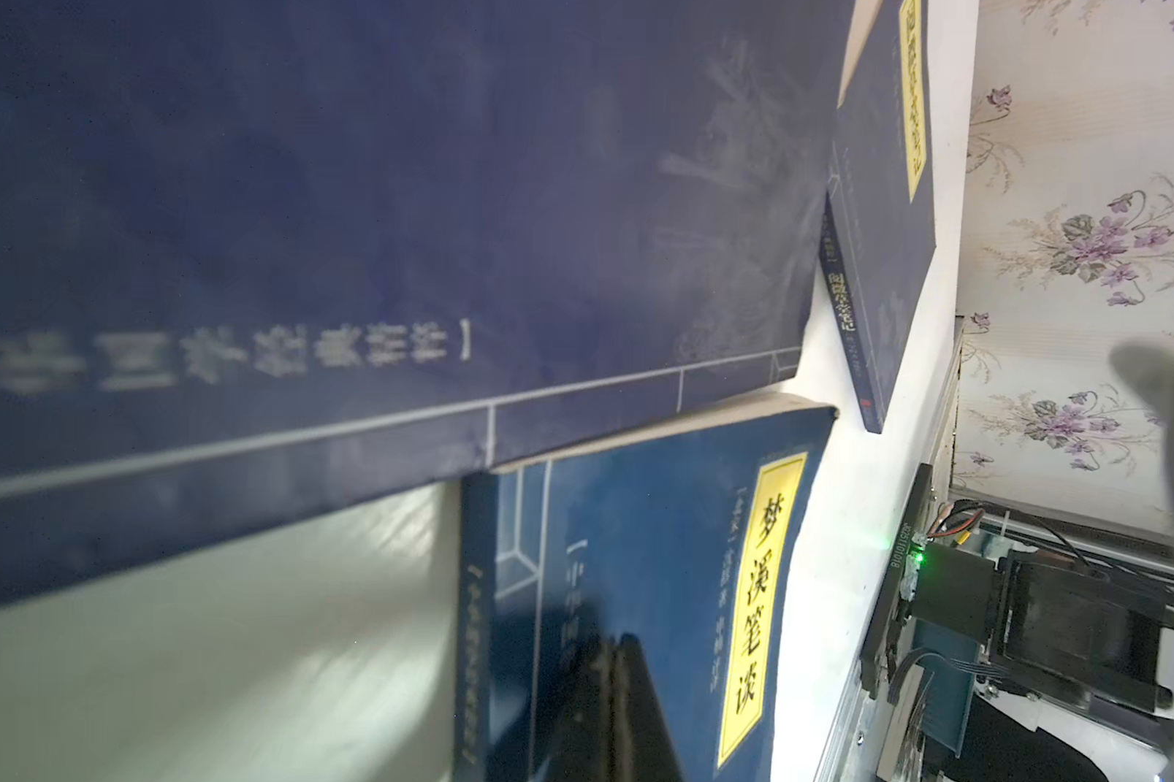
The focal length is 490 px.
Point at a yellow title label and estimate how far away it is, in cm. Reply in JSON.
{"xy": [776, 491], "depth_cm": 14.4}
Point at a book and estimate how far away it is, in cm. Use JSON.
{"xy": [630, 537], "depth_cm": 9.3}
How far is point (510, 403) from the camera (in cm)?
6.7
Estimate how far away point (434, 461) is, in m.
0.061
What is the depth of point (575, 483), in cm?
7.9
